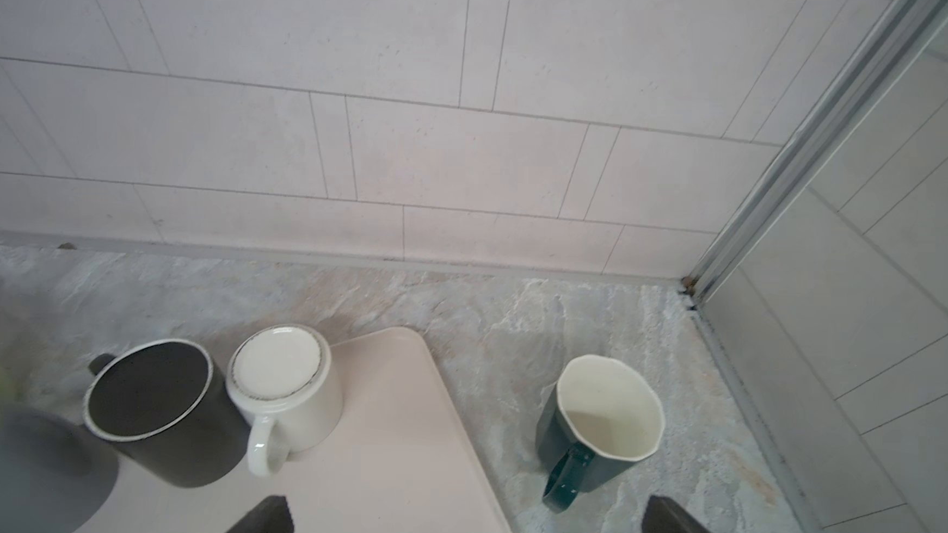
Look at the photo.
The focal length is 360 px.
Lateral alignment with the dark green mug near (603,410): which direction should the gripper move? right
Across the image, toward the white mug near (288,394), which way does the dark green mug near (603,410) need to go? Left or right? left
If you had to move the black mug near (162,410) by hand to line it up with the gripper, which sideways direction in the image would you move it? right
